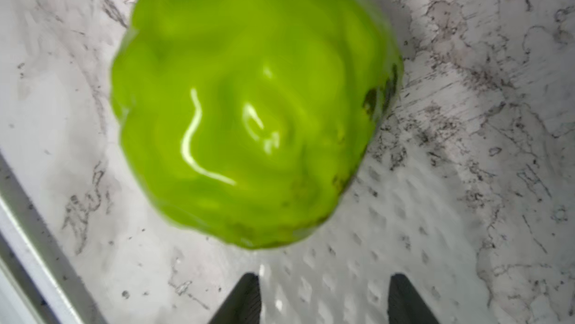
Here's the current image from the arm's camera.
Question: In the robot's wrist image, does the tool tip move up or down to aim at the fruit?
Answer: up

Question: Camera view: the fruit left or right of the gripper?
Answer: left

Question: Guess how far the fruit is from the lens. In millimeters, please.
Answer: 66 mm

